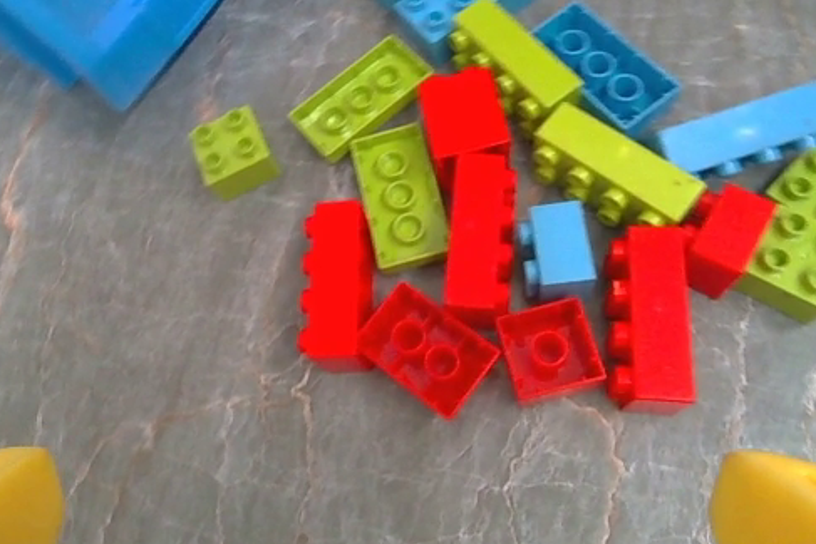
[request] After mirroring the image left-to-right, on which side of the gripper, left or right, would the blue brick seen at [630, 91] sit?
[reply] Left
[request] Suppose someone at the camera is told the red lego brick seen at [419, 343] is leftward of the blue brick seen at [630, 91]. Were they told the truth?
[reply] Yes
